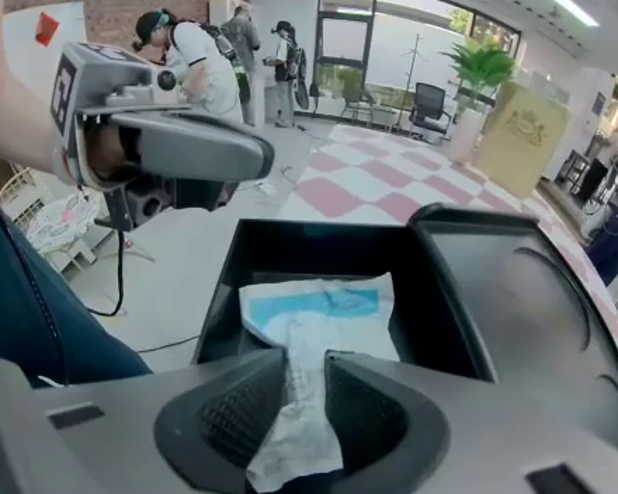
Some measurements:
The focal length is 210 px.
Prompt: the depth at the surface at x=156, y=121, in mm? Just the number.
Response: 96

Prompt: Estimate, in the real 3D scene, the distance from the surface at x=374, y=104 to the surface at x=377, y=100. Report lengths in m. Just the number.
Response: 0.158

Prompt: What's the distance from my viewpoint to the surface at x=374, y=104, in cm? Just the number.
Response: 337.4

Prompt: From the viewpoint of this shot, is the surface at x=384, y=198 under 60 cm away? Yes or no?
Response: yes

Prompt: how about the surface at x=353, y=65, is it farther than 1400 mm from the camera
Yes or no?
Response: yes

